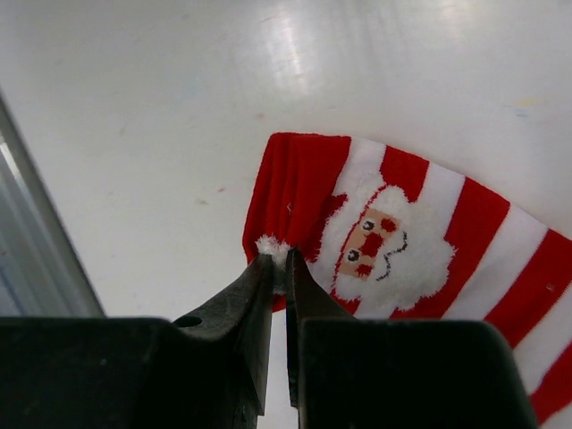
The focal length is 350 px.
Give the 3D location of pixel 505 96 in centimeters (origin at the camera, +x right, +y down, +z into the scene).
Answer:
(7.9, -4.3, 12.9)

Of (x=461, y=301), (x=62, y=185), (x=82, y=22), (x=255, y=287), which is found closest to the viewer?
(x=255, y=287)

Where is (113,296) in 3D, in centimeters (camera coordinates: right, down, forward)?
(-11.9, 5.6, 23.2)

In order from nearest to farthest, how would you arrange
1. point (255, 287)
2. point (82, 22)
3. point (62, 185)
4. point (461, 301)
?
1. point (255, 287)
2. point (461, 301)
3. point (82, 22)
4. point (62, 185)

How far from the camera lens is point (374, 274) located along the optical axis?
0.486 ft

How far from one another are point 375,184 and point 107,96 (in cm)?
14.8

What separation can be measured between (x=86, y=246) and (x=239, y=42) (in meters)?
0.164

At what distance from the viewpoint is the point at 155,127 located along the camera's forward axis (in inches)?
7.14

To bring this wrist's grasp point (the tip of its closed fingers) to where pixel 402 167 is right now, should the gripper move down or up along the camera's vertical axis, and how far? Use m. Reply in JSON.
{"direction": "up", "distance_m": 0.036}

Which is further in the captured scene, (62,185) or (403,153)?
(62,185)

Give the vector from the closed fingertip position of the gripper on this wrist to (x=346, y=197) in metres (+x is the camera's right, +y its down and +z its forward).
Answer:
(0.027, -0.024, -0.008)

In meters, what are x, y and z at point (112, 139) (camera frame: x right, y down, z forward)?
(-0.100, -0.040, 0.193)

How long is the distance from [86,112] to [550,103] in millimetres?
219

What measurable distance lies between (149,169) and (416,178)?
0.138 metres

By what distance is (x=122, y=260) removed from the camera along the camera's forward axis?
21.9cm

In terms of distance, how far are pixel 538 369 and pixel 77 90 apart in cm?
26.6

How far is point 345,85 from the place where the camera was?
0.478 feet

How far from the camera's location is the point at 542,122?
0.418ft

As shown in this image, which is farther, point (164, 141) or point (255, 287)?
point (164, 141)

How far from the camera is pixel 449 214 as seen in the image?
0.141 meters

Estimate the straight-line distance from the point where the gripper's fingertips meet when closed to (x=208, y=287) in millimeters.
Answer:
73

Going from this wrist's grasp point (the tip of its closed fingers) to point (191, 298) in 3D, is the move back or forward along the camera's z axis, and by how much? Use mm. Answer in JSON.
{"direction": "forward", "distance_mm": 61}

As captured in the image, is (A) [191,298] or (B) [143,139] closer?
(B) [143,139]

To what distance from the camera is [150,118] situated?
18.1 centimetres

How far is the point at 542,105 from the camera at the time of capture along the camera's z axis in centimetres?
12.6

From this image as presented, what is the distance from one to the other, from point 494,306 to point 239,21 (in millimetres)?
164

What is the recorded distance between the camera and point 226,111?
0.166 meters
